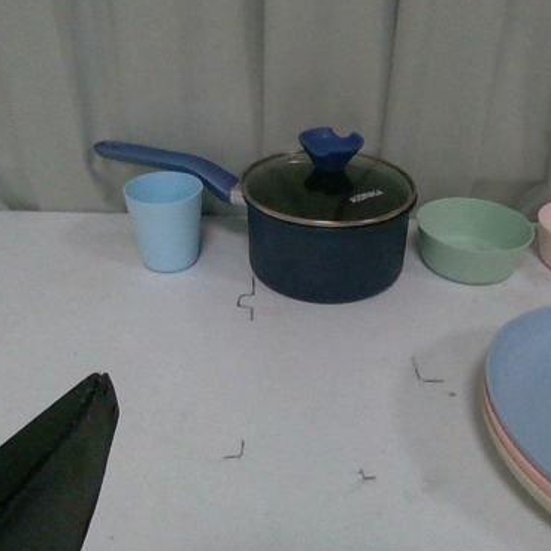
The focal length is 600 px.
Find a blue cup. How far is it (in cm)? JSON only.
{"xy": [165, 200], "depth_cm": 60.9}
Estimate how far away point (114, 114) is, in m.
0.624
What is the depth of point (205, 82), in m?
0.601
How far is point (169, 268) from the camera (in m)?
0.602
